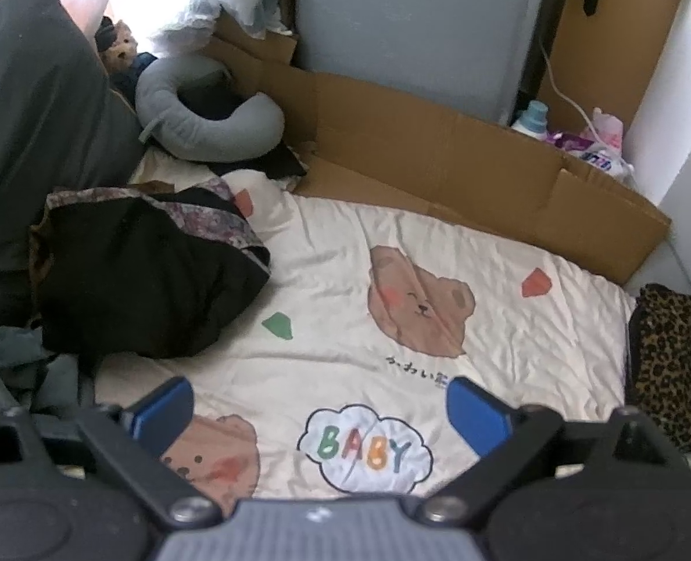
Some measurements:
How far back from the lens is point column 101, row 129? A rough figure will do.
63cm.
need distance point column 387, row 96 to point column 136, row 228
A rough figure will do.
50cm.
Estimate how far from the lens point column 136, row 228 is. A rough figure will do.
59cm.
